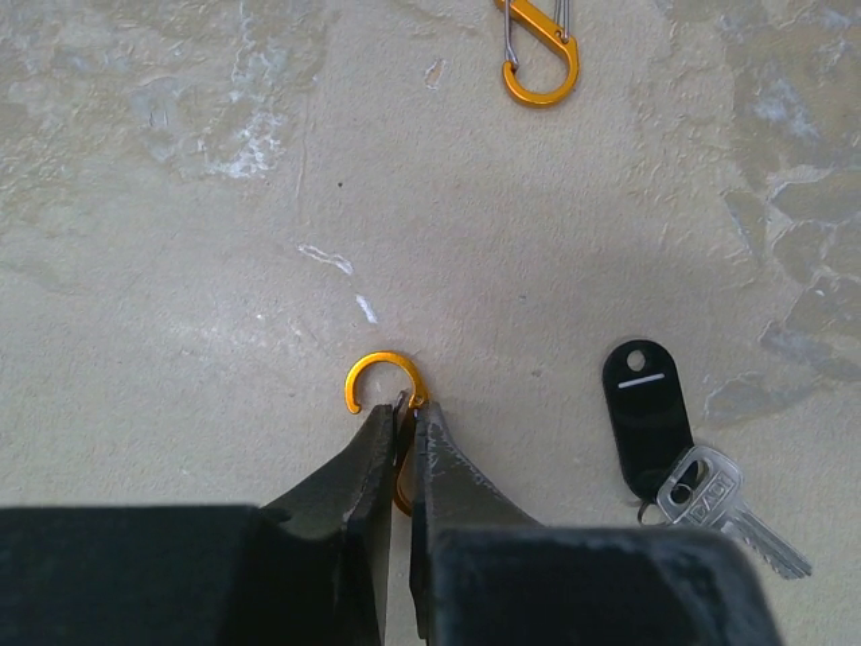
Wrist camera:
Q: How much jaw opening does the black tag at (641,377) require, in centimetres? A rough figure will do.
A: 2 centimetres.
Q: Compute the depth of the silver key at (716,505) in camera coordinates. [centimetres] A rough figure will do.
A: 15 centimetres.
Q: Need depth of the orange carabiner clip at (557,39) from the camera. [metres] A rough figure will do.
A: 0.15 metres.
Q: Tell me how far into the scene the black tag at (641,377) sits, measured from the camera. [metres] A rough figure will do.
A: 0.15 metres.
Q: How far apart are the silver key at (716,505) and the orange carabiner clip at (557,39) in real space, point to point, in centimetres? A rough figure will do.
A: 14 centimetres.
